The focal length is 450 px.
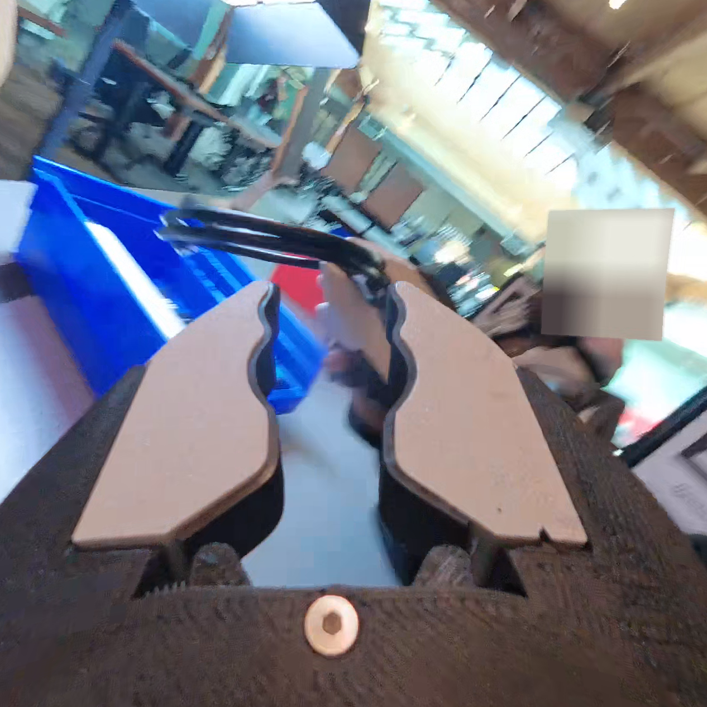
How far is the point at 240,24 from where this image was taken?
0.576 meters

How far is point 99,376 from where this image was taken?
36.5 cm

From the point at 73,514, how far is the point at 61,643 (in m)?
0.017

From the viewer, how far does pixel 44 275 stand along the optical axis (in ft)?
1.338

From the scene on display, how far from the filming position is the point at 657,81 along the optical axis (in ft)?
13.677

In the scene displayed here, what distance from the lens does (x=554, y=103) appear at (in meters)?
4.607

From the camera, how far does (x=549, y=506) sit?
2.78 inches

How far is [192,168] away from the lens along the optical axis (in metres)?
4.581

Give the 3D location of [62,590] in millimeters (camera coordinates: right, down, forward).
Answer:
(-37, 29, 57)

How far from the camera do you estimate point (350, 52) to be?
1.595 ft

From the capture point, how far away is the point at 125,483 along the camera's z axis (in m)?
0.070

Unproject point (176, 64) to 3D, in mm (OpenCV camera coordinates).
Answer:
(-1725, -2795, 4013)

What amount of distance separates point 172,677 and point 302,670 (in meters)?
0.013

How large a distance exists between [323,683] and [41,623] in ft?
0.113

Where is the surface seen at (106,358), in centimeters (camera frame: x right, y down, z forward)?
(-20.4, 0.2, 35.9)
